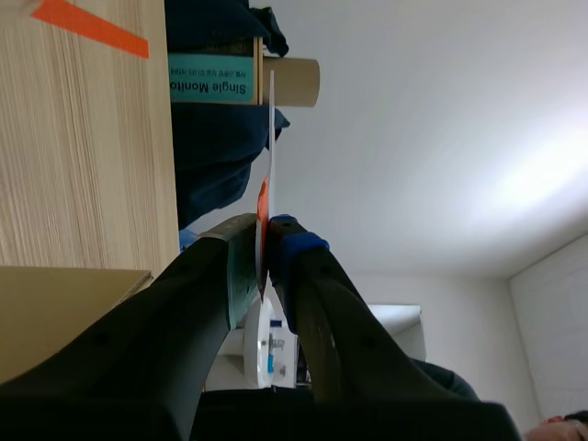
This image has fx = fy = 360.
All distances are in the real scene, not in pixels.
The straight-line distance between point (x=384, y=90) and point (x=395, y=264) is 140 centimeters.
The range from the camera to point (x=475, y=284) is 244 centimeters.
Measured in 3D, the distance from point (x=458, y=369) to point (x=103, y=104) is 250 centimeters.
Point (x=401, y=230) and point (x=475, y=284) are 93 centimeters apart.
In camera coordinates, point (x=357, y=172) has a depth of 150 centimeters.
